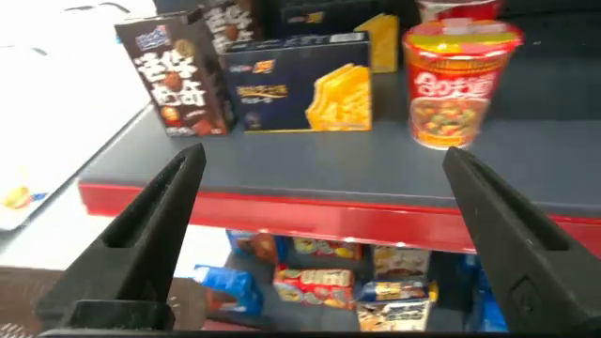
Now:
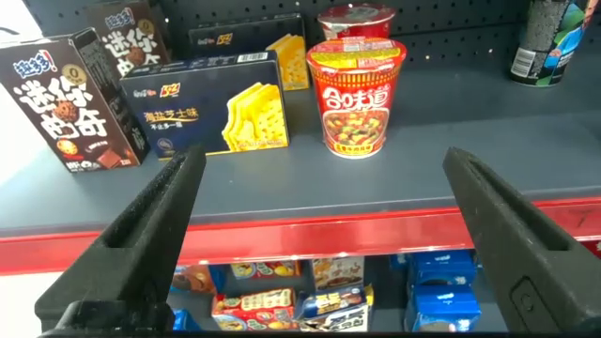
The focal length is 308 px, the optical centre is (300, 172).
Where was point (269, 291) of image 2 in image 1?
[329, 269]
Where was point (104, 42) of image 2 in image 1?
[205, 19]
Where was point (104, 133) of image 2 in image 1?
[201, 103]
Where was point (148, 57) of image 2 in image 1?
[241, 34]
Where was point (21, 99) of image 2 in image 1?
[139, 68]
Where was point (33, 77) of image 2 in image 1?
[150, 50]
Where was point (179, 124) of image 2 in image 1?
[268, 100]
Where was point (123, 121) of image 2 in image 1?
[218, 93]
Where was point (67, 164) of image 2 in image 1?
[167, 129]
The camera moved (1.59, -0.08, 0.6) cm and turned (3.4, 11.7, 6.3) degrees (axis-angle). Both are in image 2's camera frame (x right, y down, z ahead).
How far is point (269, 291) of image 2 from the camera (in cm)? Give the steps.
In image 1: (329, 269)
Lens distortion: small
With the camera's turn undone = (329, 269) rotated by (-3.4, -11.7, -6.3) degrees = (278, 289)
Shift in x = 278 - 269 = 9 px, too small to triangulate
Estimated depth ≈ 57.9 cm
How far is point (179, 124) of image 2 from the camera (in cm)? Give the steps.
In image 1: (268, 100)
Lens distortion: small
With the camera's turn undone = (268, 100) rotated by (-3.4, -11.7, -6.3) degrees = (196, 124)
Shift in x = 196 - 179 = 17 px
Pixels from centre = 196 - 300 = -104 px
Depth = (focal length × move right - pixels from centre × move ahead) / shift = (308 × 1.59 - (-104) × 0.6) / 17 = (489.72 - (-62.4)) / 17 = 552.12 / 17 = 32.5 cm
